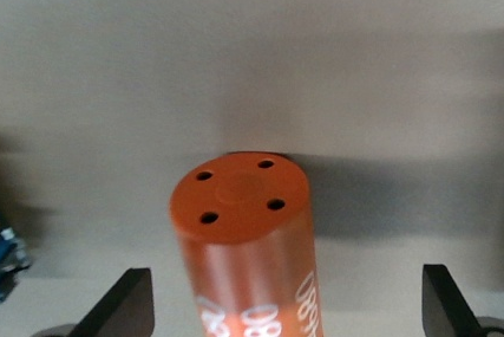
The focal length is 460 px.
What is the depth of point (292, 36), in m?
0.144
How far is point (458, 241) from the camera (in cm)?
18.0
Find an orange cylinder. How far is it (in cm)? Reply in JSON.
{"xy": [240, 209], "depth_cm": 14.2}
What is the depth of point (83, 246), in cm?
19.9
